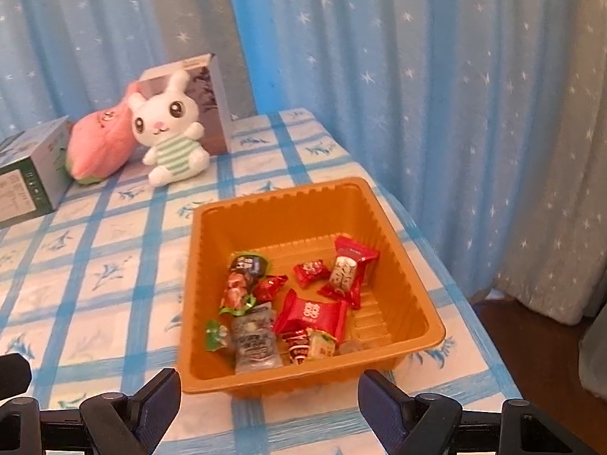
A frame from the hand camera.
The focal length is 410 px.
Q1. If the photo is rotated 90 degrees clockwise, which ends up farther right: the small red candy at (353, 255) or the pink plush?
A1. the pink plush

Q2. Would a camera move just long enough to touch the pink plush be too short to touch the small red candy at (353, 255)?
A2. no

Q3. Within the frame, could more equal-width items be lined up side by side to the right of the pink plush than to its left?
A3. yes

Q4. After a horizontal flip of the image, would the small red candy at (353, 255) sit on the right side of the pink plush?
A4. no

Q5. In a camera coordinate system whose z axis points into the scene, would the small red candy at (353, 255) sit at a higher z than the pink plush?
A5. no

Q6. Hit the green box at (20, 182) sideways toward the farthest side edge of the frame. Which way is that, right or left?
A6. right

